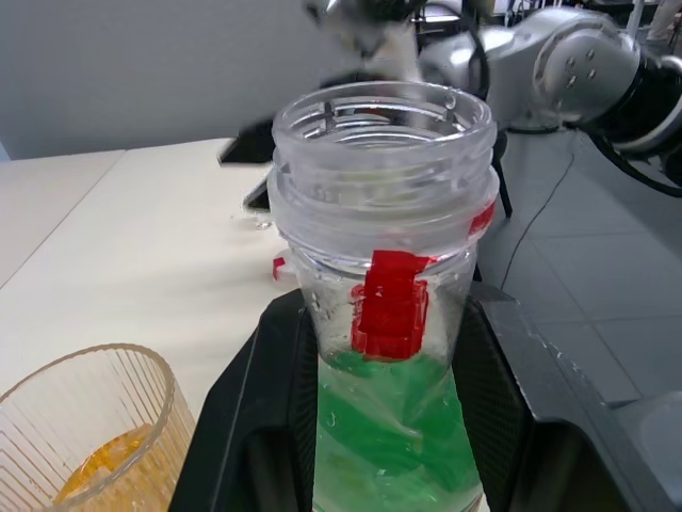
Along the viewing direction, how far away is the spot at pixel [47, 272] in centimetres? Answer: 38
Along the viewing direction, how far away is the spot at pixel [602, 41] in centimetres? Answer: 24
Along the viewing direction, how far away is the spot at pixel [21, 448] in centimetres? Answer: 15
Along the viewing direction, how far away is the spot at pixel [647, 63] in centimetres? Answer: 26
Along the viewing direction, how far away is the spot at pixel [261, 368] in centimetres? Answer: 7
